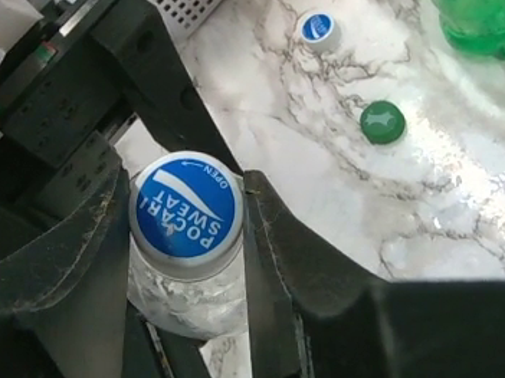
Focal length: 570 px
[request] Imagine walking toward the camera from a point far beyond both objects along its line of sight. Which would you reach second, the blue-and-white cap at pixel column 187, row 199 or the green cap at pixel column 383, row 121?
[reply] The blue-and-white cap.
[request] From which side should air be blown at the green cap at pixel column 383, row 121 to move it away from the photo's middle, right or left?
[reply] Left.
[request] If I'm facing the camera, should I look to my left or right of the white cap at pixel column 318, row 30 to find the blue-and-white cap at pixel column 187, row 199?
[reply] Right.
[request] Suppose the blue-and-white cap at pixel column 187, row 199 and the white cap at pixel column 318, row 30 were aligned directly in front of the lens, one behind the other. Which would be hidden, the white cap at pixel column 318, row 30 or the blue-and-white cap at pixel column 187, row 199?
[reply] The white cap.
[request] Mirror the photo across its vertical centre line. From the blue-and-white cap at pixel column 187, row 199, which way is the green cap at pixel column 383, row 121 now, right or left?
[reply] Left.
